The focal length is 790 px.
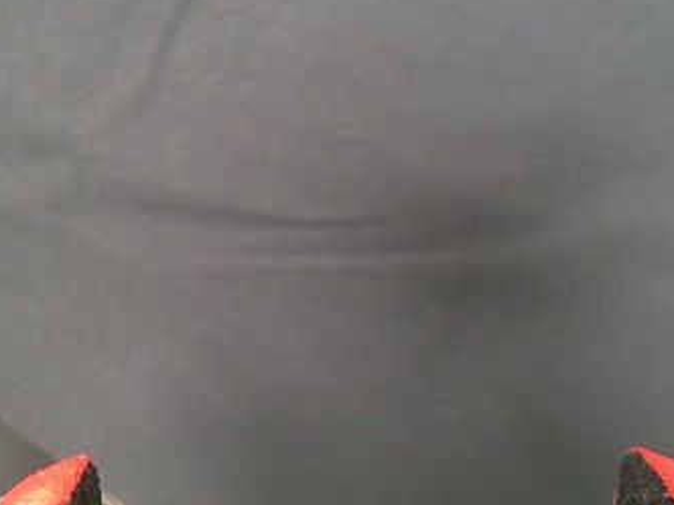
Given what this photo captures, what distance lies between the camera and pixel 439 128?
0.151 metres

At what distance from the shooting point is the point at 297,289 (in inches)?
6.37

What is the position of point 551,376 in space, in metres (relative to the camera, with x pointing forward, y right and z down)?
(0.164, 0.044, 0.026)

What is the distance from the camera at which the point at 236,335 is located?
0.166 meters

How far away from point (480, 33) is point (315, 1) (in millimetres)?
31

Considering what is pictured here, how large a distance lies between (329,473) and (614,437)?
6.2 centimetres

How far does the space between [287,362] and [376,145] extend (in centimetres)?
5.0

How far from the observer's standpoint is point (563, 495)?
172mm

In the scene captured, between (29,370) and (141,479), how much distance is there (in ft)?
0.118

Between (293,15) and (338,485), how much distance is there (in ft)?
0.331

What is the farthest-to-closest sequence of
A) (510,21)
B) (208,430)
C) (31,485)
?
(208,430), (510,21), (31,485)

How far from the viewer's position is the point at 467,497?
173mm

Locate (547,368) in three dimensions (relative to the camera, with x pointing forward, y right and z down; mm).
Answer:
(164, 43, 24)

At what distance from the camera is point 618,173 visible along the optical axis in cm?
15.2

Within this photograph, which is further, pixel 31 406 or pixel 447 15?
pixel 31 406

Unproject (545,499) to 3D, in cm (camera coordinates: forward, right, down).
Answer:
(17.3, 4.6, 5.5)

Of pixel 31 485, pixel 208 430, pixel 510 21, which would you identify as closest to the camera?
pixel 31 485

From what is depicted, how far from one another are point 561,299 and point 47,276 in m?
0.107

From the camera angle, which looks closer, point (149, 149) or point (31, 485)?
point (31, 485)

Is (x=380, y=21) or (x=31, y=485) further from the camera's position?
(x=380, y=21)

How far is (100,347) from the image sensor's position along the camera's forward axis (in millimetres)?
168

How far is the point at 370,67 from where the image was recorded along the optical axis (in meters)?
0.149

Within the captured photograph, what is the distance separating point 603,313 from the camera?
0.525 feet
